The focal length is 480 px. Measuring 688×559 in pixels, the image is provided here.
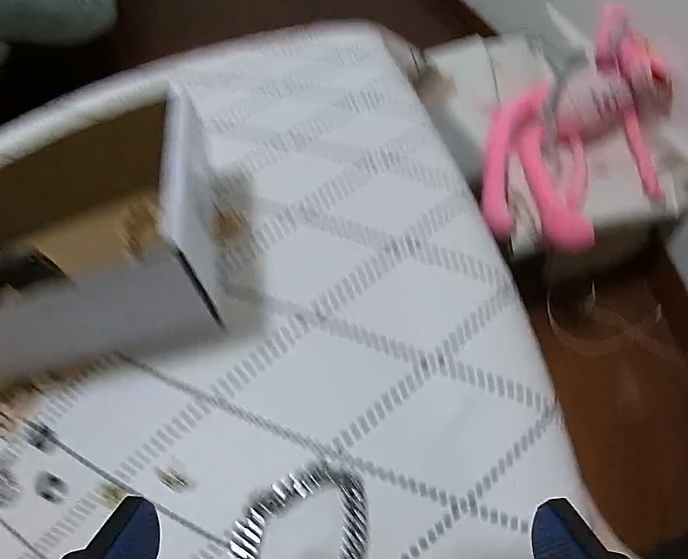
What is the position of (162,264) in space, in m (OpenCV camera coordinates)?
(-0.072, -0.008, 0.183)

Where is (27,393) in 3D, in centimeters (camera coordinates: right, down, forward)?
(-18.1, 5.7, 22.4)

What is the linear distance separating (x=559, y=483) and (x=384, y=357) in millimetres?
101

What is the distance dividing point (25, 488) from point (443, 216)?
0.904ft

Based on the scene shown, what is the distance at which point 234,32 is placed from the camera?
1.289 meters

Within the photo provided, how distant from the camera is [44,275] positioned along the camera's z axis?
245 millimetres

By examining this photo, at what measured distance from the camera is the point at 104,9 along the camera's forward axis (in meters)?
1.118

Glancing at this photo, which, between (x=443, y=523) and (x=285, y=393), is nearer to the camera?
(x=443, y=523)

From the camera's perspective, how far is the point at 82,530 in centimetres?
18.3

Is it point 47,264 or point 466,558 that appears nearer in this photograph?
point 466,558

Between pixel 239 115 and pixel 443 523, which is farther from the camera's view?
pixel 239 115

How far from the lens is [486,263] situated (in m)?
0.248

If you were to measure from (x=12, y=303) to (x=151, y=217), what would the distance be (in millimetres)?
117

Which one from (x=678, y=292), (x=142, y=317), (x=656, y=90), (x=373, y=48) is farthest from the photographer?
(x=678, y=292)

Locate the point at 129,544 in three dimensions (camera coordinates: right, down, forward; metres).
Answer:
(-0.046, 0.054, 0.082)

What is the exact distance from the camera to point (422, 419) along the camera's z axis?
205 mm

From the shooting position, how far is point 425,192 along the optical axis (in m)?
0.277

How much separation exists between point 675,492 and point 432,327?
0.632m

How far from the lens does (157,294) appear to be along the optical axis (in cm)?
19.8

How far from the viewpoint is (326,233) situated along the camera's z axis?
265mm

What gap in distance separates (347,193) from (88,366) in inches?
6.91

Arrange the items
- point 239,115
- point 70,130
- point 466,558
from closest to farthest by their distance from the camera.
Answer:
point 466,558
point 70,130
point 239,115

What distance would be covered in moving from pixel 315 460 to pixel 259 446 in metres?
0.026
